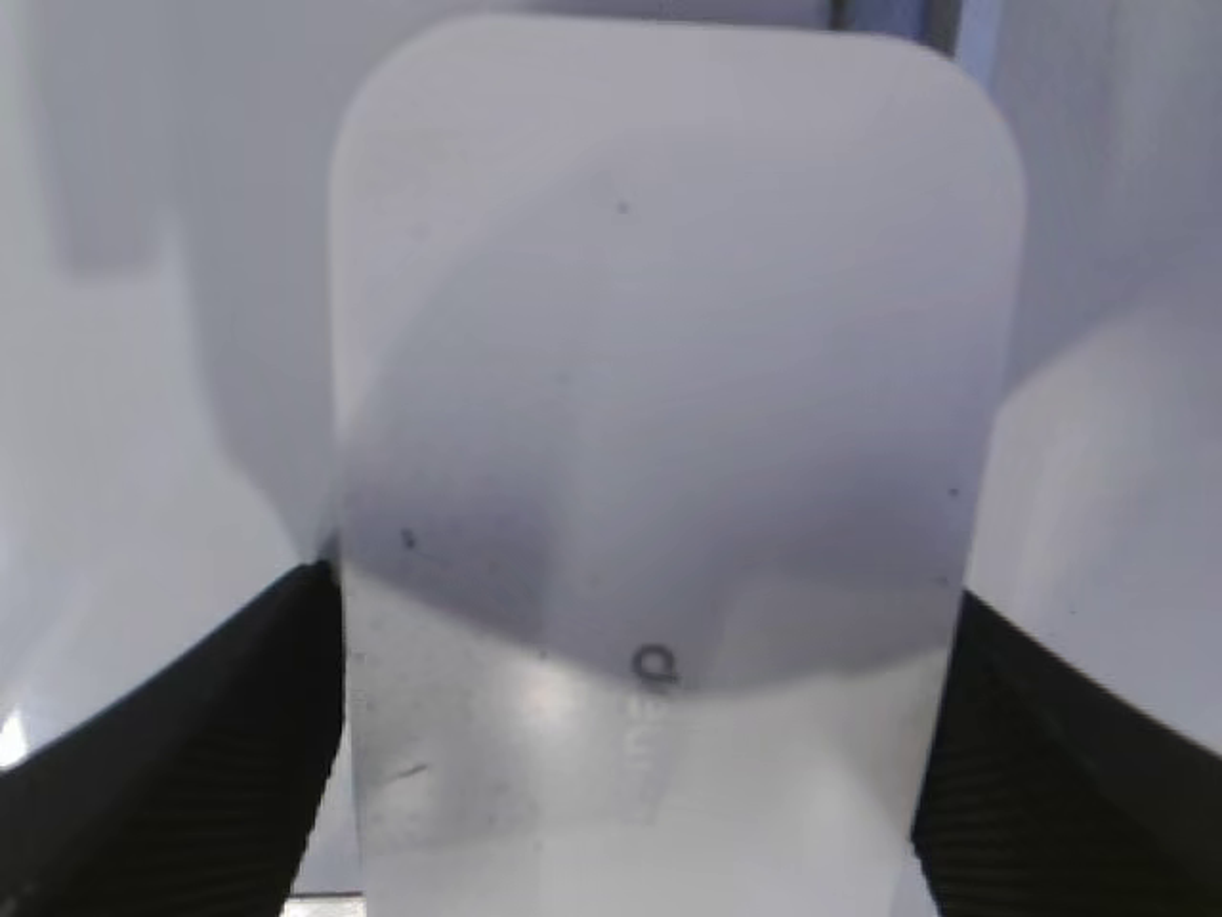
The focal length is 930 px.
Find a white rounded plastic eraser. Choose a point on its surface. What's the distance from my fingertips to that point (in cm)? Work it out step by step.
Where the fingertips would meet: pixel (606, 620), depth ~ 12.1 cm
White rounded plastic eraser: pixel (671, 383), depth ~ 8.8 cm
Ahead = object depth - fingertip depth = 8.8 - 12.1 = -3.3 cm
Right of the fingertips ~ 0.6 cm
Down from the fingertips ~ -2.9 cm
Straight-line distance = sqrt(ahead**2 + right**2 + down**2) = sqrt((-3.3)**2 + 0.6**2 + (-2.9)**2) = 4.4 cm
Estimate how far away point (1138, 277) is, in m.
0.13
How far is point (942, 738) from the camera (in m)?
0.10
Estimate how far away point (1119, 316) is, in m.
0.13
